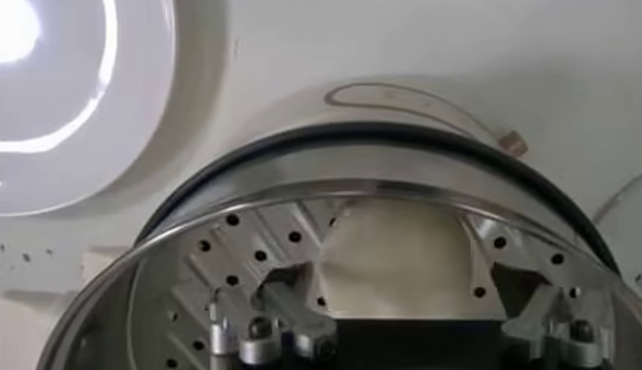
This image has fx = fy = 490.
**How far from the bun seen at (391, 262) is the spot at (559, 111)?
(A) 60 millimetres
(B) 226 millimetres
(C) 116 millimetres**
(B)

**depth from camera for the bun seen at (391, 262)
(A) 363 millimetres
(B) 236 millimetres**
(B)

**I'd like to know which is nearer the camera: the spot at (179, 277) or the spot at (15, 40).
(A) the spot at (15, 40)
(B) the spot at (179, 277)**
(B)

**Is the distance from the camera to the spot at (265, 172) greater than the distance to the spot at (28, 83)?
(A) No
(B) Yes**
(A)

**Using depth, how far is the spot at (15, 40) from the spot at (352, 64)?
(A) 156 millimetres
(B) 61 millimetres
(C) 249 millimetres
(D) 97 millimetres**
(C)

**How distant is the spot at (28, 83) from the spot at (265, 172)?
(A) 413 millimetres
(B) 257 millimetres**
(B)

